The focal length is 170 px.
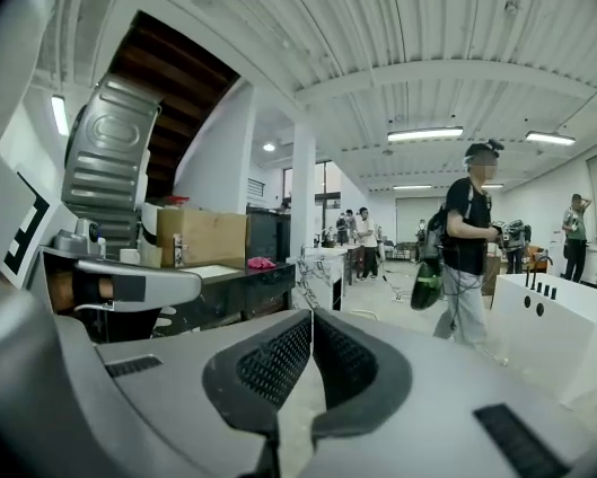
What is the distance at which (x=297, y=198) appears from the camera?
216.2cm

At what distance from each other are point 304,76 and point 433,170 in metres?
4.243

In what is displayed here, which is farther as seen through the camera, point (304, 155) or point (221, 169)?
point (304, 155)

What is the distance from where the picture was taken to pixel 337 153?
128.92 inches

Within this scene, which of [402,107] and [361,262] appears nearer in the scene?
[402,107]

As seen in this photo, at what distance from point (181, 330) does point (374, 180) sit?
5.375 meters

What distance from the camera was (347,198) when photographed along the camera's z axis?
16.507 ft

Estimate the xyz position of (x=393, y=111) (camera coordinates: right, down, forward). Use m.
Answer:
(1.407, -1.930, 1.941)

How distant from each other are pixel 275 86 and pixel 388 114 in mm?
1775

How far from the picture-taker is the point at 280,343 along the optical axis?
8.1cm

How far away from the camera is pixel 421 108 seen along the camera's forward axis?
1728 millimetres

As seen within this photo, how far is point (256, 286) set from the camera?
77.9 cm

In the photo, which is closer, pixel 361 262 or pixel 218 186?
pixel 218 186

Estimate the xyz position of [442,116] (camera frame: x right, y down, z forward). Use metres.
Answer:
(2.230, -1.896, 1.733)

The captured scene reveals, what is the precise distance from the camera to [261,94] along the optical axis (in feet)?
5.203

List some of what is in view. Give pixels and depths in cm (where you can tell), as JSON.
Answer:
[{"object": "cardboard box", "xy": [216, 237], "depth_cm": 114.6}, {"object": "person", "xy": [470, 245]}]

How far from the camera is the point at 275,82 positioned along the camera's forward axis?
4.773ft

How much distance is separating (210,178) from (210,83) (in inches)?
44.74
